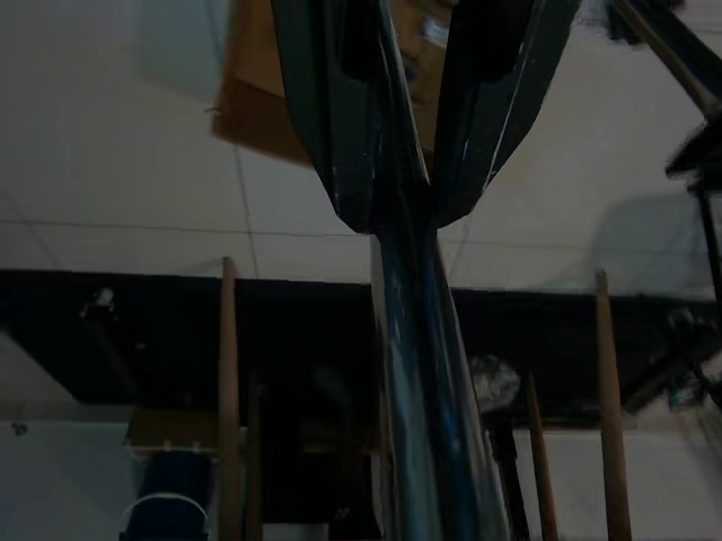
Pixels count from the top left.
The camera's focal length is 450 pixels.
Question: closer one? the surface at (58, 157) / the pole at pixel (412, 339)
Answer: the pole at pixel (412, 339)

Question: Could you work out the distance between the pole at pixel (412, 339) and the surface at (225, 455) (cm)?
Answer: approx. 88.4 centimeters

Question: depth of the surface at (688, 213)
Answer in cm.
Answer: approx. 98.1 centimeters

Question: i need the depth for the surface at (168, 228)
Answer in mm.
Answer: approx. 994 millimeters

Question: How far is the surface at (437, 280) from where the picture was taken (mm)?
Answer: approx. 86 millimeters

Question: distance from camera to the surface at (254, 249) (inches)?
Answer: approx. 41.6 inches

